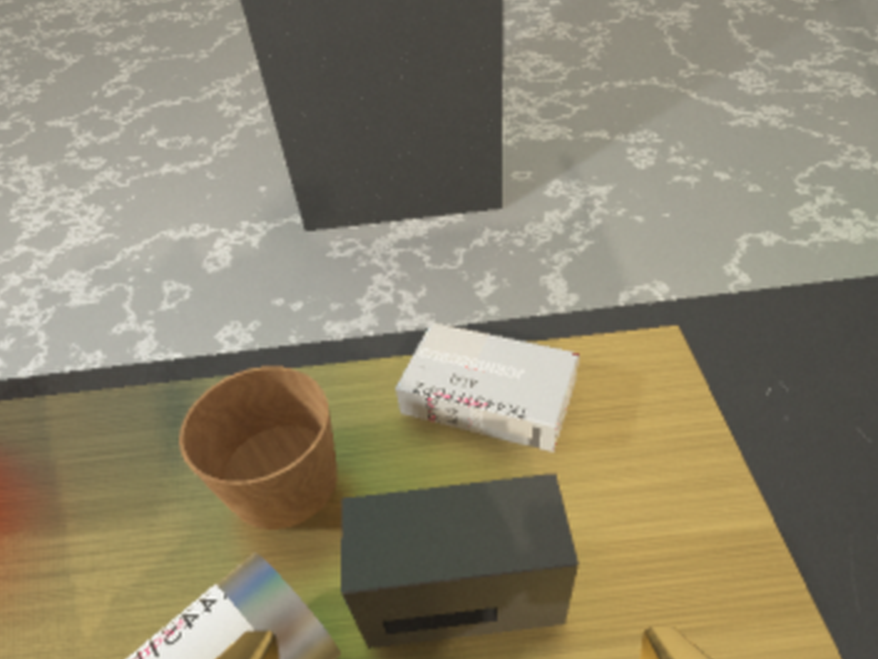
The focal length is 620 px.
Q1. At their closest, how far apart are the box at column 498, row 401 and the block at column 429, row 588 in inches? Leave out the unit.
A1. 1.6

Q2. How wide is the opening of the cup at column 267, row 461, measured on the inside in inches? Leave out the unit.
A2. 2.1

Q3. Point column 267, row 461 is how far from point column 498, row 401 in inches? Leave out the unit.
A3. 4.0

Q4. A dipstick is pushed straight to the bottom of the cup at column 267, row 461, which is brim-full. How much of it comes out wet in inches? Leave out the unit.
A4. 1.3

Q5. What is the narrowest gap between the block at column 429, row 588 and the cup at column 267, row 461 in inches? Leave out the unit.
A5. 1.1

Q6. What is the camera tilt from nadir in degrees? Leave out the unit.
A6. 46

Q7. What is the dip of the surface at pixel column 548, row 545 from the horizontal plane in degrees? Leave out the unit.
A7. 0

